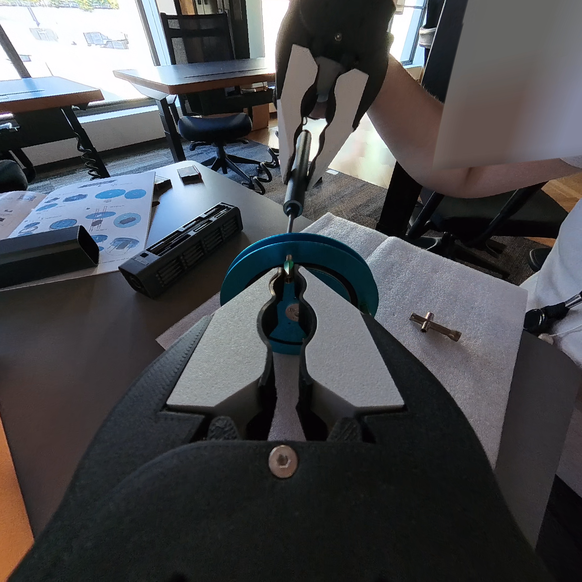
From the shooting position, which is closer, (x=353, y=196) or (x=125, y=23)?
(x=353, y=196)

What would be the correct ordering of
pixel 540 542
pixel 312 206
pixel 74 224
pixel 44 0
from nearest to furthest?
pixel 540 542, pixel 74 224, pixel 312 206, pixel 44 0

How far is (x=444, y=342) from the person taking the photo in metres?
0.23

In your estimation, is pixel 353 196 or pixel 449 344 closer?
pixel 449 344

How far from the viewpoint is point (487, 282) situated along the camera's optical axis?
0.29 meters

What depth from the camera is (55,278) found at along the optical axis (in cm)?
31.2

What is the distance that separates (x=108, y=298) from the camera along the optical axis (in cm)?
28.8

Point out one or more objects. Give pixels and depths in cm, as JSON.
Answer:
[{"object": "screwdriver", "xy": [297, 170], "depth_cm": 22.0}, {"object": "blue metal disc assembly", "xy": [330, 252], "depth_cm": 15.5}]

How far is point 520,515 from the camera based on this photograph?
15.3 cm

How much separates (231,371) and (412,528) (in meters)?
0.05

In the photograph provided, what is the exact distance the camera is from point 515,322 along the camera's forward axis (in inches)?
9.86

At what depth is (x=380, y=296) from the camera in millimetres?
277

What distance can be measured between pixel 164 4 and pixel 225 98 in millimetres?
1963

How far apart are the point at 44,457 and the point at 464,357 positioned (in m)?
0.35

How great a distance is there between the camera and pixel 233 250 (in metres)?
0.35

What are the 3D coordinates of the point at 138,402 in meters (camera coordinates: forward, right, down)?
(0.065, -0.041, 0.030)

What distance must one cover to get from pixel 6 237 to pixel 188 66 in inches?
66.90

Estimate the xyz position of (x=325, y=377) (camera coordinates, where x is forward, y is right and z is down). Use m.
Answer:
(0.072, 0.010, 0.025)
